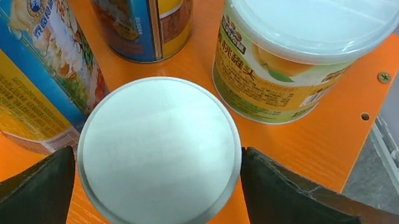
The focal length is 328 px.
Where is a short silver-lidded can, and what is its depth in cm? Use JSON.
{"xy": [159, 140], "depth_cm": 12.9}
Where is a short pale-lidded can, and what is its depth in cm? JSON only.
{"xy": [311, 20], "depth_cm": 13.0}
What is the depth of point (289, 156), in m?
0.20
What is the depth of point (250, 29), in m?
0.14
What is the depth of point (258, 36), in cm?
13.5
